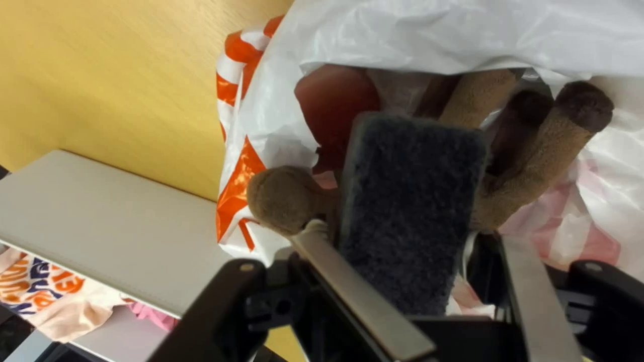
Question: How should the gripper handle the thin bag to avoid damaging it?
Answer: Grip it gently and avoid tearing it.

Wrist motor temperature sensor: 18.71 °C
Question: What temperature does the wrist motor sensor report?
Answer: 18.71 °C

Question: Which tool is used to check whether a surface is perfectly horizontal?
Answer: A spirit level.

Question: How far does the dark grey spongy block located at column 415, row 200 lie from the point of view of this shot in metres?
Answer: 0.137 metres.

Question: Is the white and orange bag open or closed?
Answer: The bag is open, with its contents visible.

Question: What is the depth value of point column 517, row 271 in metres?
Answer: 0.117 metres.

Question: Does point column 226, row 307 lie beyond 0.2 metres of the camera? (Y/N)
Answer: N.

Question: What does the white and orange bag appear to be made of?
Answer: The bag appears to be made of thin, glossy plastic.

